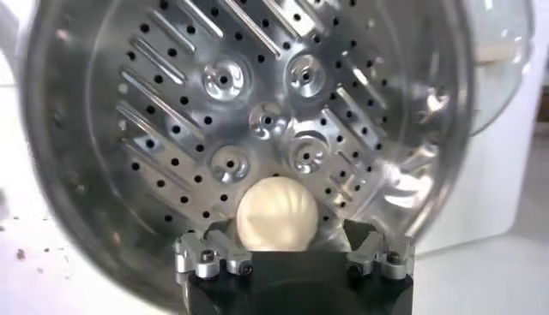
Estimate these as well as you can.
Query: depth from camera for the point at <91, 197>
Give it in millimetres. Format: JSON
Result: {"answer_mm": 186}
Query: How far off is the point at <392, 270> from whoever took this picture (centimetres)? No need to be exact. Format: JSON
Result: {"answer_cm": 15}
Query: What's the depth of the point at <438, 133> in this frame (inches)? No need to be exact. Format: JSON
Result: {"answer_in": 10}
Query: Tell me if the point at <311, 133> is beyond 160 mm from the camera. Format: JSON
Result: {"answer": true}
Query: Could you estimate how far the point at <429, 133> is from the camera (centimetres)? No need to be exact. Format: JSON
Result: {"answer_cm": 26}
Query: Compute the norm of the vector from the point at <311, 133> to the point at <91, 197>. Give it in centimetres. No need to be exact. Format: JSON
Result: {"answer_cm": 18}
